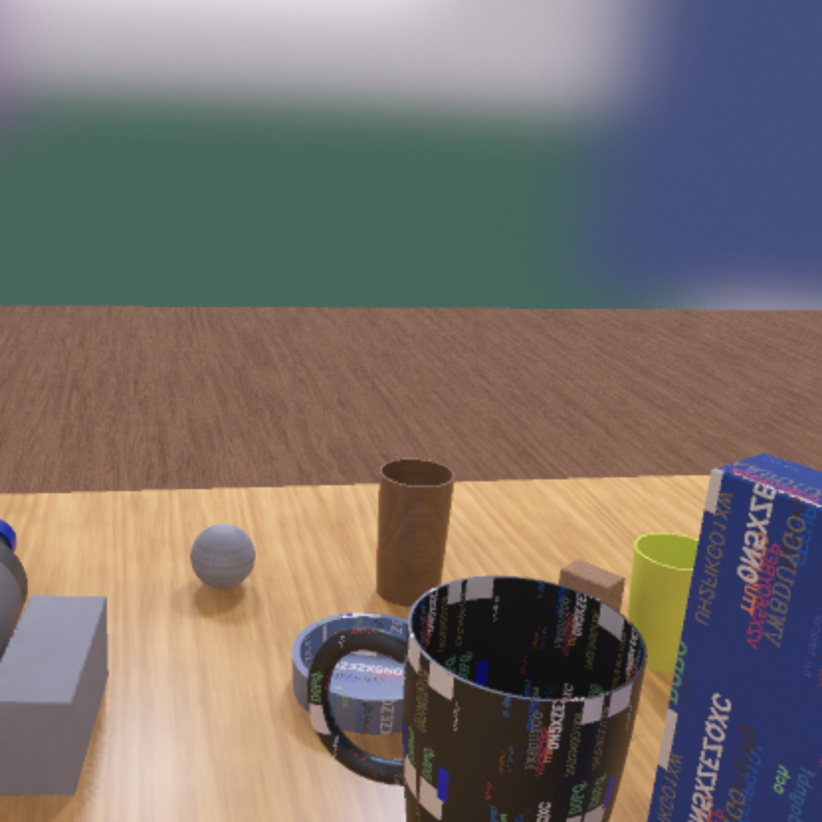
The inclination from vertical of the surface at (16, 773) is 0 deg.
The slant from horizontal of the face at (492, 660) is 87 deg.
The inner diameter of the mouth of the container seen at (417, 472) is 0.04 m.
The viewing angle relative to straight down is 72 deg.
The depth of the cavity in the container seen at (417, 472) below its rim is 0.08 m.
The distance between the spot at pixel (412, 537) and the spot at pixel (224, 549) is 0.11 m.
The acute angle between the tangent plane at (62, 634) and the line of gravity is 90 deg.
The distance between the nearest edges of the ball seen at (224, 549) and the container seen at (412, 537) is 0.07 m.
